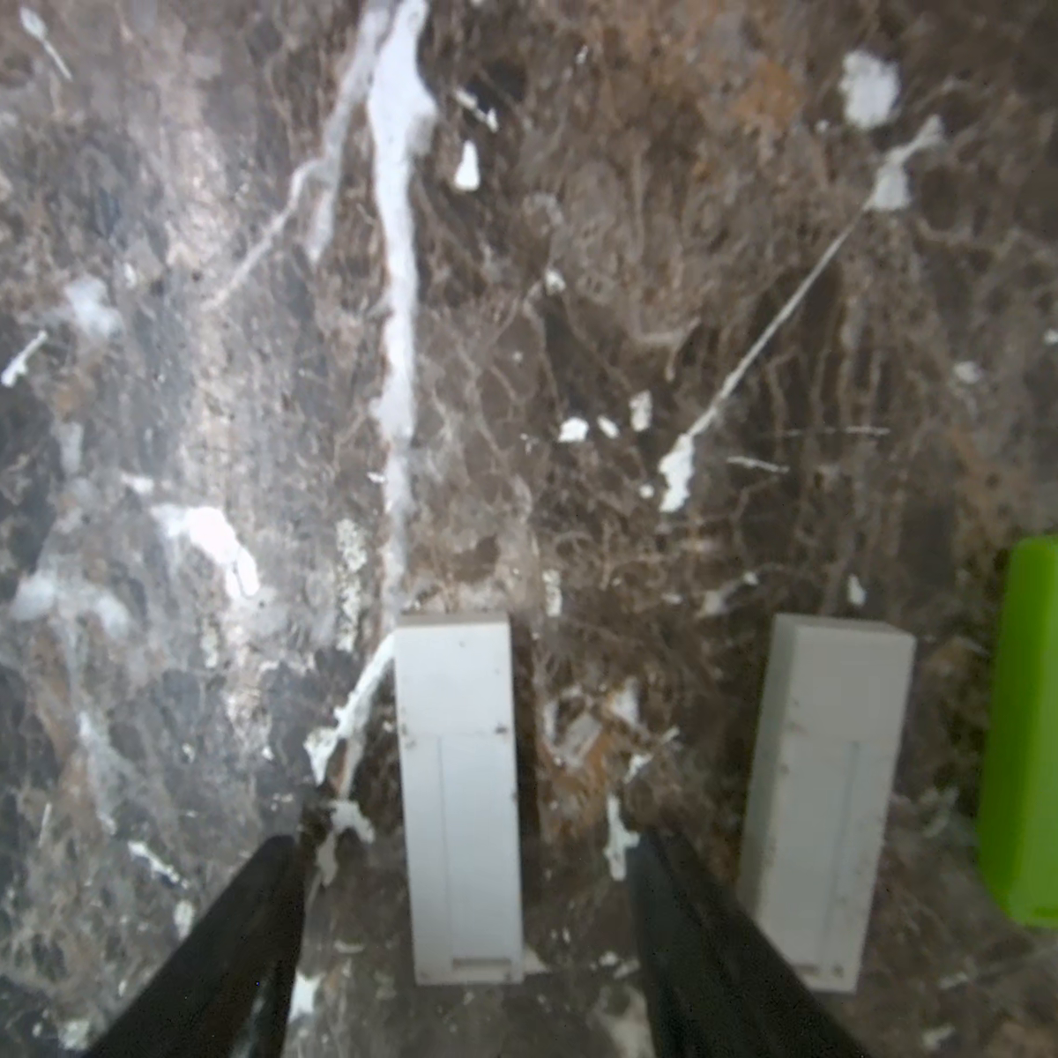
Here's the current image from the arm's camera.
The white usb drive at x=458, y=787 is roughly 1.9 centimeters across.
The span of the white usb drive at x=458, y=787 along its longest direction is 6.1 centimeters.
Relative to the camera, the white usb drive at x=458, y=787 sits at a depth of 9.4 centimeters.
